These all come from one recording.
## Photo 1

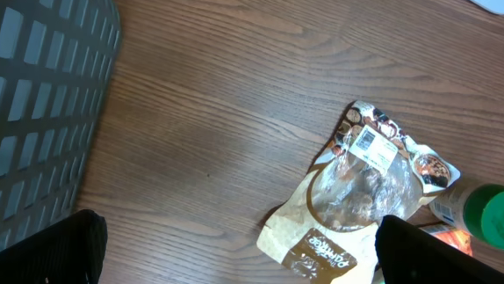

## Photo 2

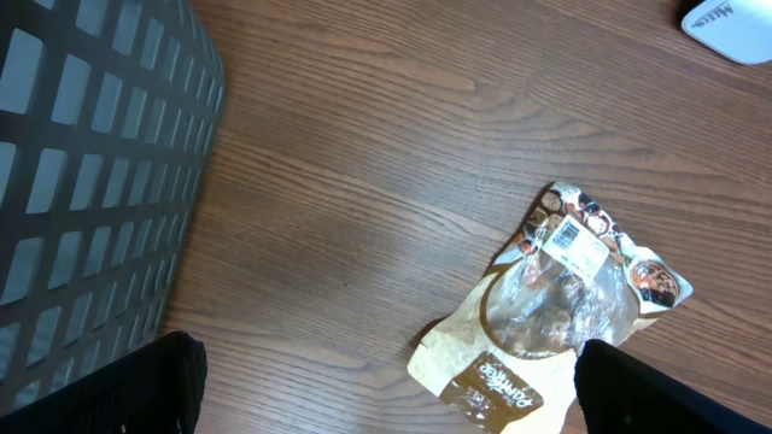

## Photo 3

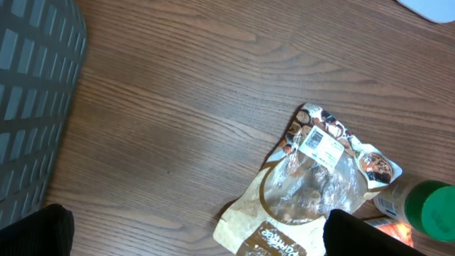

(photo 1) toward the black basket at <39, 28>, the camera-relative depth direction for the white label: closer
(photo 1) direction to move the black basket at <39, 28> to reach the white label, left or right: right
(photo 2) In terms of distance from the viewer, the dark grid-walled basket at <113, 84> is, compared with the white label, closer.
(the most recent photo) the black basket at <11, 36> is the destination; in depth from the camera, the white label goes closer
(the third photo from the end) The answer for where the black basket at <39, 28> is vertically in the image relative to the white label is up.
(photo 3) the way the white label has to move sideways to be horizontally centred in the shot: left.
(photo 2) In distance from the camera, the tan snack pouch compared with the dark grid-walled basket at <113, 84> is farther.
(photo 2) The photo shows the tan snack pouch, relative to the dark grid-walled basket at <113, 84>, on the right.
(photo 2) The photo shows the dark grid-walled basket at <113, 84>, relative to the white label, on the left.
